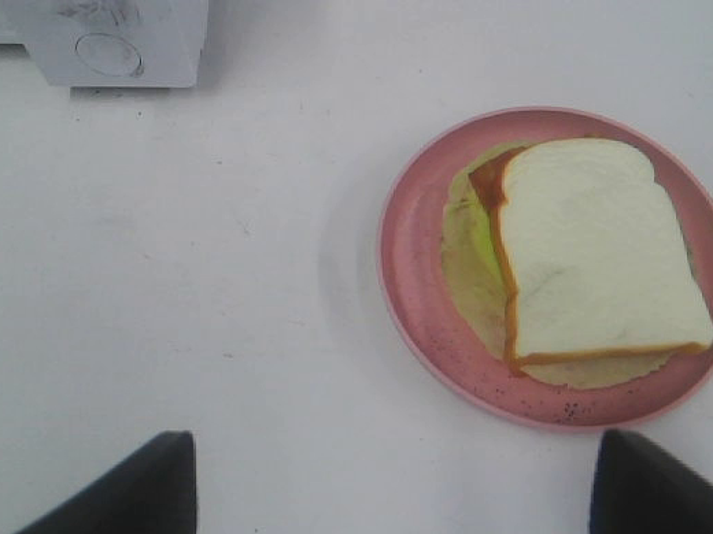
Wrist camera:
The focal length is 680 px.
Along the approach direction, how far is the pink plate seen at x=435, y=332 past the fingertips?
26.7cm

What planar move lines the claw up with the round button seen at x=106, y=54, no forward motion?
left by 16.5cm, then up by 6.4cm

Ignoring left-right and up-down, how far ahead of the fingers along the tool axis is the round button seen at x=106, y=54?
33.6cm

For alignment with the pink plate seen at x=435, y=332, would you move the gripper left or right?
right

